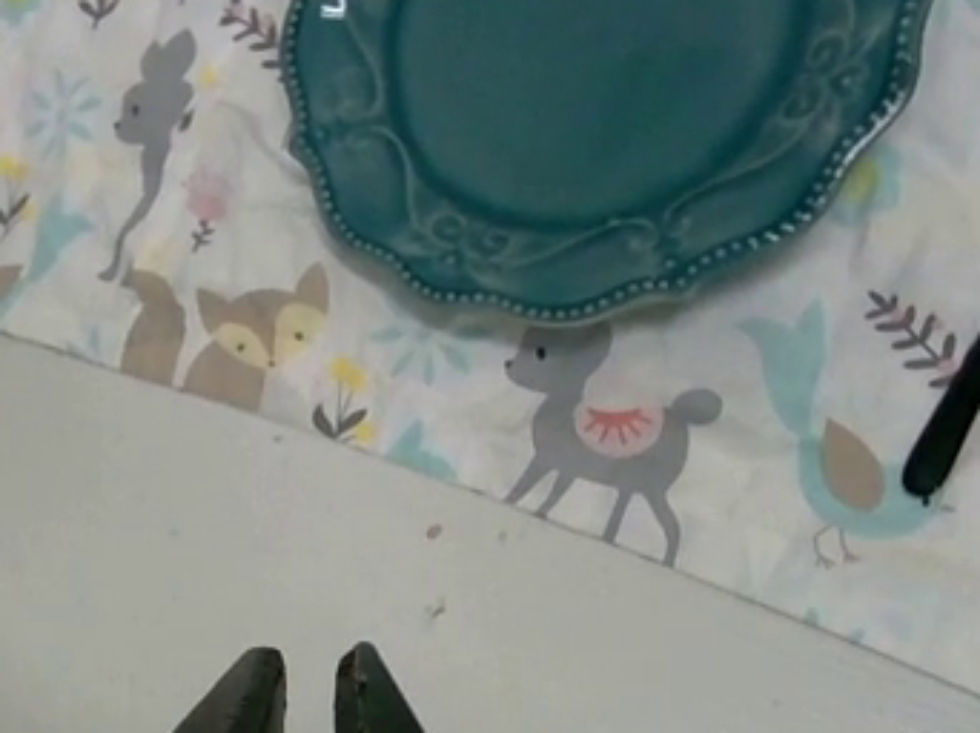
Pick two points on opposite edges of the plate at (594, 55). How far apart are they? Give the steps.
True size ≈ 19.9 cm
Edge pixels: (287, 73), (915, 73)
Size in the image = 915 - 287 = 628 px
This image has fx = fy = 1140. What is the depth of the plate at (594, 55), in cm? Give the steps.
Depth = focal length × true size / size in the image = 1140 × 19.9 / 628 = 36.1 cm
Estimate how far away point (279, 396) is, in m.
0.414
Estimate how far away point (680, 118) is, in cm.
34.7
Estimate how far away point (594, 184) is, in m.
0.358
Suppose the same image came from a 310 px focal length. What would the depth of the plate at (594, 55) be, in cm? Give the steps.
Depth = focal length × true size / size in the image = 310 × 19.9 / 628 = 9.8 cm
